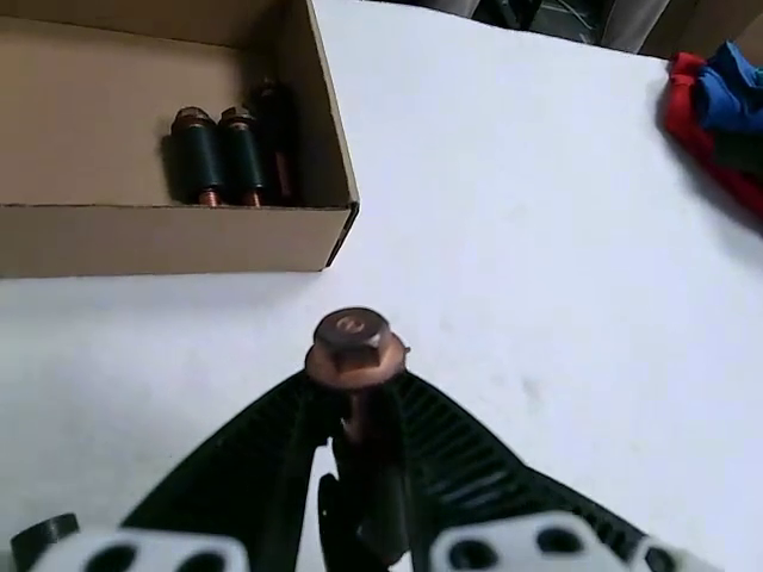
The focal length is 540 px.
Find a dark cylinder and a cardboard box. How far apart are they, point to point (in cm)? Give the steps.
Dark cylinder: at (194, 130), depth ≈ 25.5 cm
Cardboard box: at (99, 74), depth ≈ 27.3 cm
Offset in the image plane ≈ 6.4 cm
Depth offset = 27.3 - 25.5 = 1.8 cm
Straight-line distance = √(offset in the image plane² + depth offset²) = √(6.4² + 1.8²) = 6.6 cm
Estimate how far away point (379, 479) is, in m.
0.122
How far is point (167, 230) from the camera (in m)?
0.205
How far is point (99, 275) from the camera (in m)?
0.224
